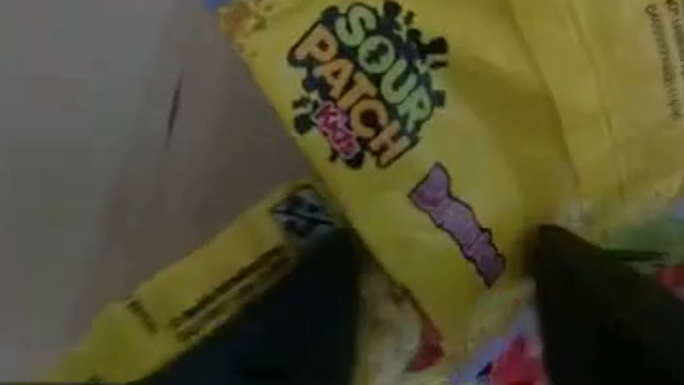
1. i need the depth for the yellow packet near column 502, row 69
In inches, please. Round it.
3 in.
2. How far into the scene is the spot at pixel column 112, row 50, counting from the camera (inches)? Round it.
4 in.
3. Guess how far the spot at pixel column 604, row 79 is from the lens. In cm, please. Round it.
9 cm.
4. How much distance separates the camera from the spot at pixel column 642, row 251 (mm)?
101 mm.
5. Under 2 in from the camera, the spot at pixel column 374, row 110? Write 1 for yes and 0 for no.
0
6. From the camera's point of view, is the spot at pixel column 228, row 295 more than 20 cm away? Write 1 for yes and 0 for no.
0
